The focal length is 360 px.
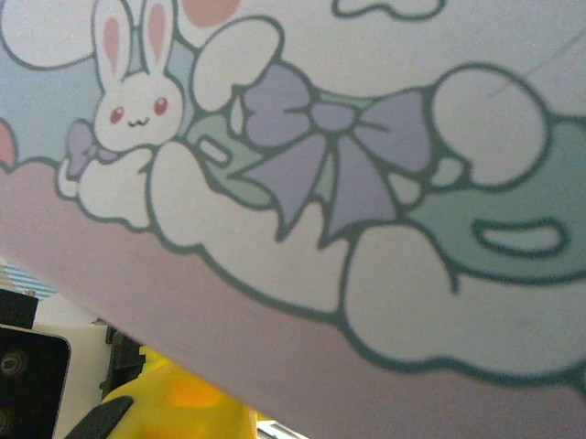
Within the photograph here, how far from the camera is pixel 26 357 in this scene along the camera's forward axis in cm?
12.6
